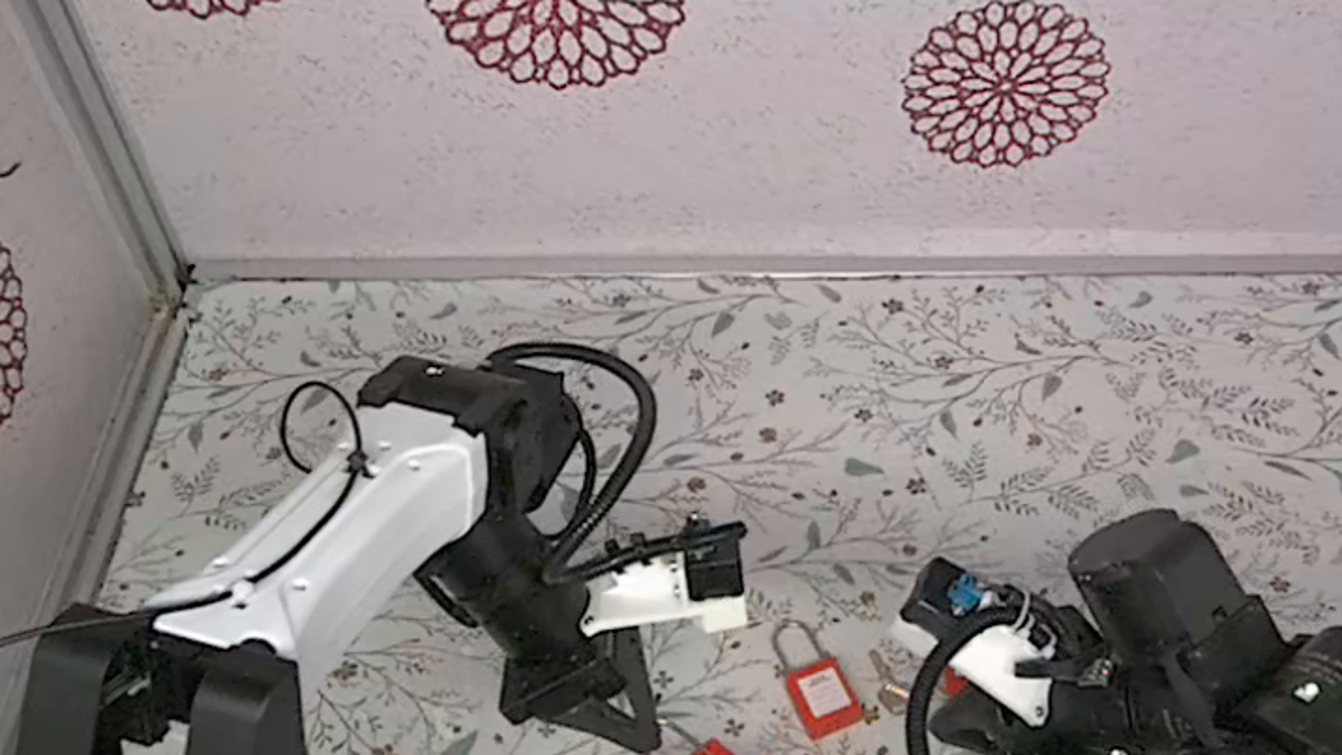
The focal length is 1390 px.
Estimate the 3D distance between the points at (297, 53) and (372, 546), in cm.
65.2
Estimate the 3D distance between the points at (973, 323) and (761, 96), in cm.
26.5
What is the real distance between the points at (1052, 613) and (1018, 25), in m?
0.560
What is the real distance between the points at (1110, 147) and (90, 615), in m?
0.925
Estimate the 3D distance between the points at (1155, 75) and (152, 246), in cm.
87.2
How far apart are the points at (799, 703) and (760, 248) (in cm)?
47.0
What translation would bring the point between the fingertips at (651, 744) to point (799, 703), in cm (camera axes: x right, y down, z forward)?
9.0, 0.5, 13.6
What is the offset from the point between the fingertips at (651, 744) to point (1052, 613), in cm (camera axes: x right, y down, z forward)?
21.6, -9.3, -10.2
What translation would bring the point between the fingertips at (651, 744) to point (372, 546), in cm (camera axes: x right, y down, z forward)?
-9.5, -14.3, -24.7
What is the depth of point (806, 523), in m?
1.064
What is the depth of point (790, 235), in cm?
126.1
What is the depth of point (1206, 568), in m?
0.627
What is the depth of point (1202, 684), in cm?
61.1
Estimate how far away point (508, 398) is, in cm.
67.0
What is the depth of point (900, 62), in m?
1.126
